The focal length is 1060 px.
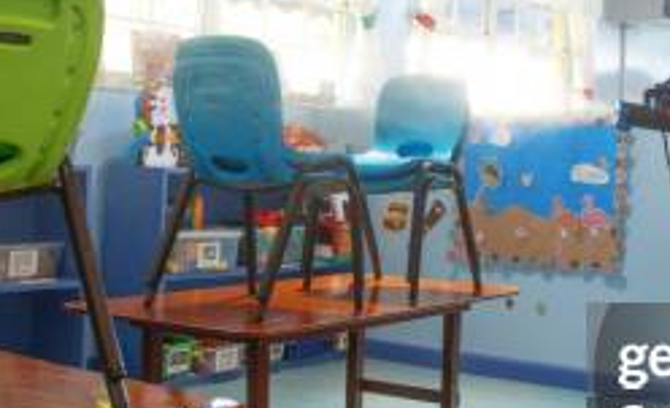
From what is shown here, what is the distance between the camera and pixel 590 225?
13.6 feet

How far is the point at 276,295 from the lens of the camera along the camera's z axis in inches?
117

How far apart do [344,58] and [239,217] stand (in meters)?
1.28

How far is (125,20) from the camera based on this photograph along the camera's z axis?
4542mm

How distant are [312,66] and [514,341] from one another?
1837 mm

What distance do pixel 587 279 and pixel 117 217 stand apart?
1856 mm

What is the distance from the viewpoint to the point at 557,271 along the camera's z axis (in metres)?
4.24

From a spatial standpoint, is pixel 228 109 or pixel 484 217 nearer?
pixel 228 109

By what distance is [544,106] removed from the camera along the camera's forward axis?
22.8 feet

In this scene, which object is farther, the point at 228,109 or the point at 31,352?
the point at 31,352

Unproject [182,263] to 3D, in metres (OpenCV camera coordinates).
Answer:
(-0.58, 0.23, 4.17)

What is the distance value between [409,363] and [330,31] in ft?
5.94

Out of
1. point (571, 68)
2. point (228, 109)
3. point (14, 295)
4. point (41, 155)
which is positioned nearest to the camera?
point (41, 155)

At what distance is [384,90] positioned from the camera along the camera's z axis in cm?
322

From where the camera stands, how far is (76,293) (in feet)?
12.8

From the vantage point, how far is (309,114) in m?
5.28

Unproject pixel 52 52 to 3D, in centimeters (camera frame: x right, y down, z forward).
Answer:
(-36, -19, 139)

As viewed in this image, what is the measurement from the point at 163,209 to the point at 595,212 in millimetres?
1672

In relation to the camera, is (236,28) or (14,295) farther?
(236,28)

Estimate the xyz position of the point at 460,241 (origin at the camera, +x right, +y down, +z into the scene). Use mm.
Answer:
(547, 164, 4529)

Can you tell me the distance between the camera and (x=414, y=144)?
3.08 m

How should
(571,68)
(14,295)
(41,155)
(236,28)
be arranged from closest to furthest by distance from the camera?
(41,155), (14,295), (236,28), (571,68)

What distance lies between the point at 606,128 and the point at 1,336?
7.91 feet
